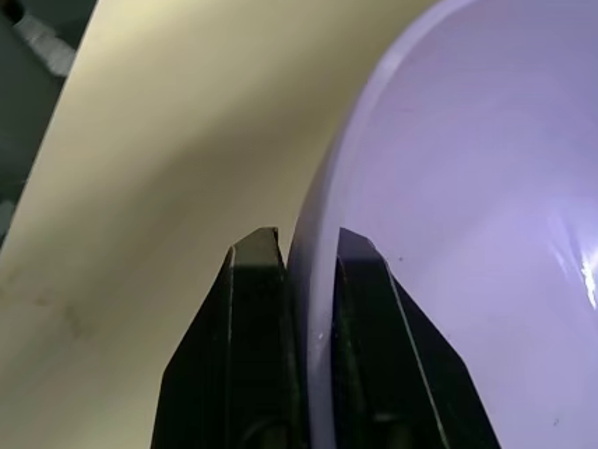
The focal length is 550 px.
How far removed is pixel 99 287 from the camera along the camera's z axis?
196 mm

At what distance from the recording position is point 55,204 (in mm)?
199

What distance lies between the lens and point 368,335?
0.218ft

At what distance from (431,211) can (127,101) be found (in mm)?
140

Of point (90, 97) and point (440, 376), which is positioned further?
point (90, 97)

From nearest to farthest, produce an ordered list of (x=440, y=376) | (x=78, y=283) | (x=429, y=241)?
(x=440, y=376) < (x=429, y=241) < (x=78, y=283)

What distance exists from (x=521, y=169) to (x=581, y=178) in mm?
16

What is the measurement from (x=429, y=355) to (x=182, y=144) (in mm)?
171

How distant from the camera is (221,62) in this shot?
23.3 cm

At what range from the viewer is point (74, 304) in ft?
0.631

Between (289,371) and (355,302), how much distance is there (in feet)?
0.043

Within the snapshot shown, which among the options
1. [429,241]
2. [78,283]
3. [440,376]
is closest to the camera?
[440,376]

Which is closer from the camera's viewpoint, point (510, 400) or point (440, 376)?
point (440, 376)

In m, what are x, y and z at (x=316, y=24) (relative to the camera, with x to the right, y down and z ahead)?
(0.008, -0.092, 0.250)

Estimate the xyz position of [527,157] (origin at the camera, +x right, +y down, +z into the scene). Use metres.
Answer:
(0.055, -0.016, 0.134)

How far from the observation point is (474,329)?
0.136m

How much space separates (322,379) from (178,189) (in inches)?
6.18

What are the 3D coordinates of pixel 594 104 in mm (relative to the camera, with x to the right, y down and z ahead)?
(66, -27, 125)

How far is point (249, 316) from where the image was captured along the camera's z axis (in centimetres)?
6.8

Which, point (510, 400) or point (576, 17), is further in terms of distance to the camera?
point (510, 400)

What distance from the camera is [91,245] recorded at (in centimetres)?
19.9

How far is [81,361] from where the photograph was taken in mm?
188
